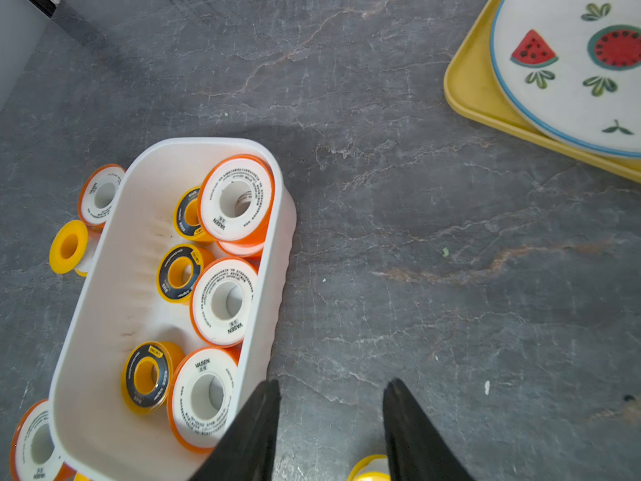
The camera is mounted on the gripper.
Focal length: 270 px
<question>Is the yellow tape spool at pixel column 154, row 359 less than 10 centimeters from the gripper's fingertips? Write 1 for yes and 0 for no.</question>
<answer>0</answer>
<question>Teleop check — nudging the hand 14 centimeters forward, would it still be short of the white storage box at pixel column 117, row 445? Write 1 for yes and 0 for no.</question>
<answer>0</answer>
<question>Sideways adjustment for the white storage box at pixel column 117, row 445? A rough figure will do.</question>
<answer>Left 17 centimeters.</answer>
<question>up/down in my cam frame to face the white storage box at pixel column 117, row 445</question>
<answer>Down.</answer>
